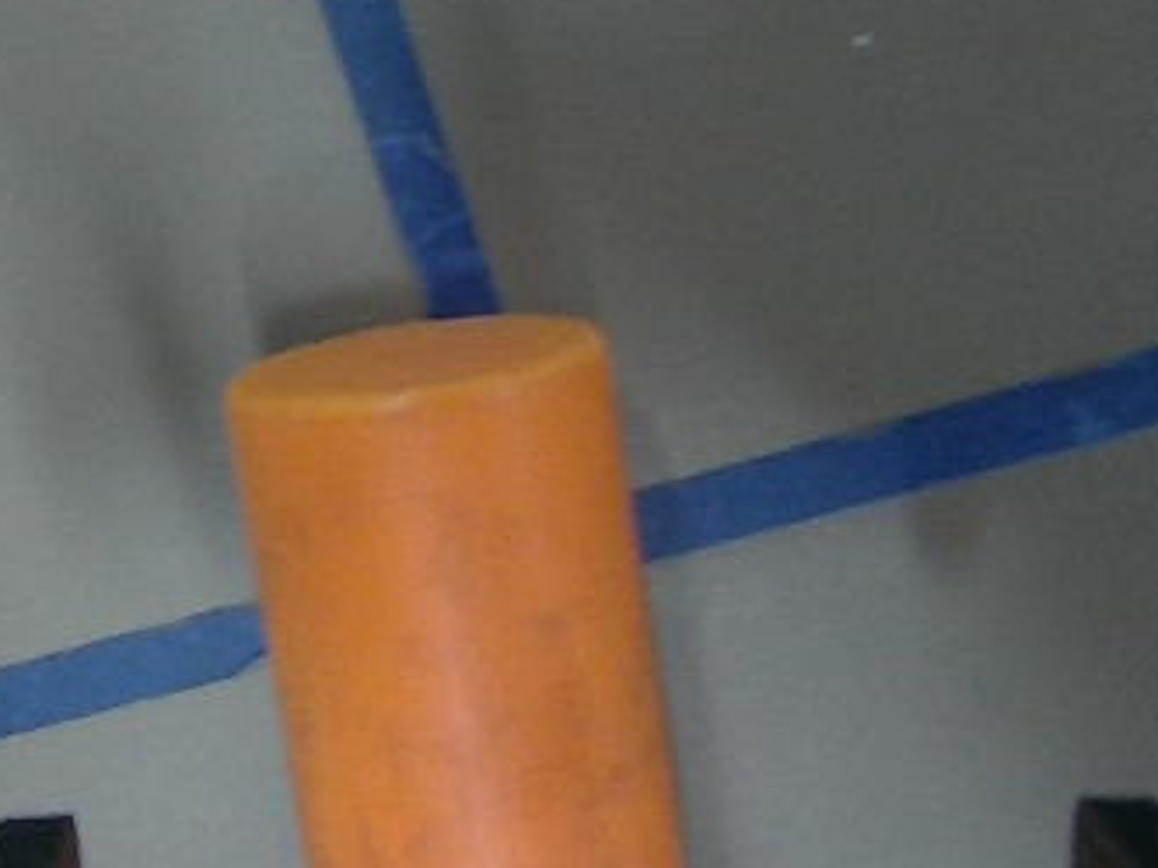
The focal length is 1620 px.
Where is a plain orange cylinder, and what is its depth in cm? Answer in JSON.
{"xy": [432, 467], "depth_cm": 17.6}
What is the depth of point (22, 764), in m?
0.229
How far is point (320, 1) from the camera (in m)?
0.214
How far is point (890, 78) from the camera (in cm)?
20.7
